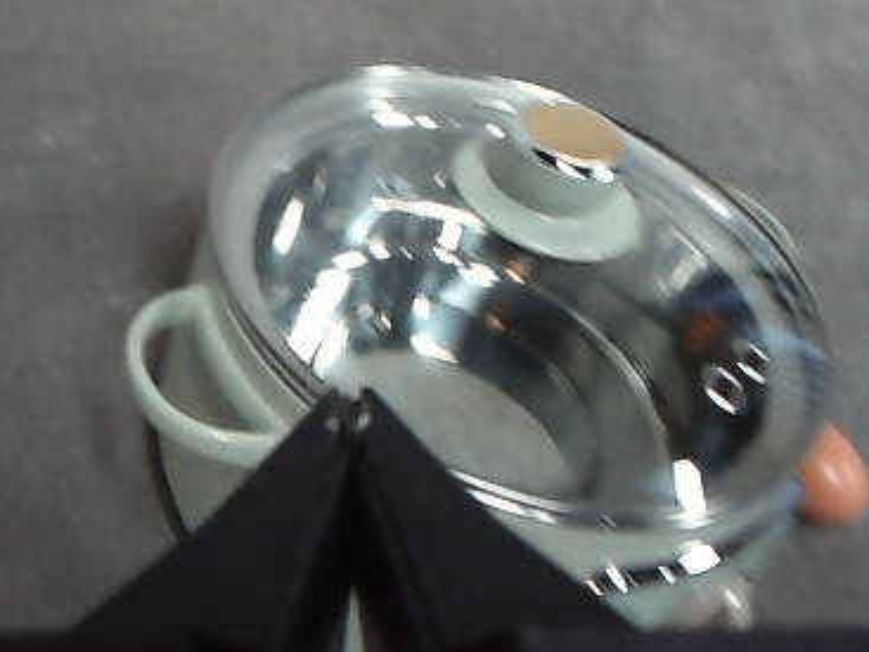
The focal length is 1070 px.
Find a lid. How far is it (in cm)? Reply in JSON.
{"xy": [375, 283], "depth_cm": 49.3}
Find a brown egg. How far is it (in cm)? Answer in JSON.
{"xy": [834, 472], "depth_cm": 51.2}
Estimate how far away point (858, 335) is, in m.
0.640
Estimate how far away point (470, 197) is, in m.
0.373
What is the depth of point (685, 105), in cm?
82.3
